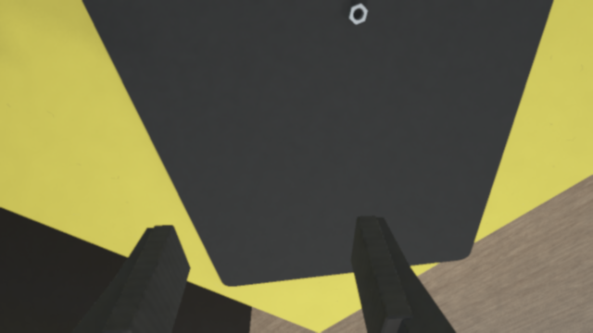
Q1. Which side of the fingers is the nut near (362, 15) on, and how far over?
A1. Right 5.5cm.

Q2. How much left-right adjustment before the fingers are lined up with the surface at (161, 87)?
A2. Left 7.7cm.

Q3. Let me know the depth of the nut near (362, 15).
A3. 17.1cm.

Q4. The surface at (528, 117) closer than 30cm to the fingertips?
A4. Yes.

Q5. What's the distance between the gripper's fingertips and the surface at (1, 54)?
A5. 21.7cm.

